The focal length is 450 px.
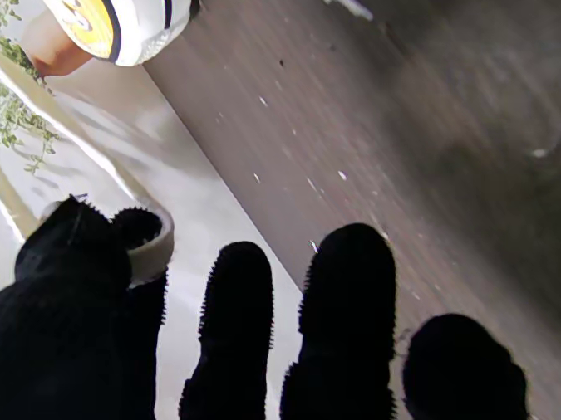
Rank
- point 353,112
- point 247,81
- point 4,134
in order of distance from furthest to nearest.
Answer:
point 4,134
point 247,81
point 353,112

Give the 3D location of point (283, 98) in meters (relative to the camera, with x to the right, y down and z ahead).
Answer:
(0.000, -0.039, 0.169)

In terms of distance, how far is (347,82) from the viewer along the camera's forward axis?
121mm

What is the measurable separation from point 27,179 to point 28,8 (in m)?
0.200

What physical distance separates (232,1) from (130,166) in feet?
1.227

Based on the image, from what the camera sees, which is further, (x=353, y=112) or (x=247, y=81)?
(x=247, y=81)

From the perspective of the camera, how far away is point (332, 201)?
19.2 cm

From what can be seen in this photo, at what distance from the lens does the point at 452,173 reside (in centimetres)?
10.5

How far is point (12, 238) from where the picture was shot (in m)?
0.478

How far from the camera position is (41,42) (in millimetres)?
506

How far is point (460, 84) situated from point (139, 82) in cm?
48.2

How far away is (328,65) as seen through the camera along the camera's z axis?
124mm

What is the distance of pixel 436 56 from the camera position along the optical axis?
87 millimetres

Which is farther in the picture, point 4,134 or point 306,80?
point 4,134

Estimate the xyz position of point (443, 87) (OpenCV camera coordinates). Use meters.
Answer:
(0.028, -0.022, 0.091)

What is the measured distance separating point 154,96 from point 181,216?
139 mm

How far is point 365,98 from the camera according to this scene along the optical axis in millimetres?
119

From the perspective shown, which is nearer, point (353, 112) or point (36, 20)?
point (353, 112)

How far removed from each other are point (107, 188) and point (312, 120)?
1.299ft

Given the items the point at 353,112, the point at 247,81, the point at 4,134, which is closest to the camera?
the point at 353,112

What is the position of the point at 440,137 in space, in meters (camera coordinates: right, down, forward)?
(0.031, -0.014, 0.101)

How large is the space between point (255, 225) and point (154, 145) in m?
0.146

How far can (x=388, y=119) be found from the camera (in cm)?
11.5
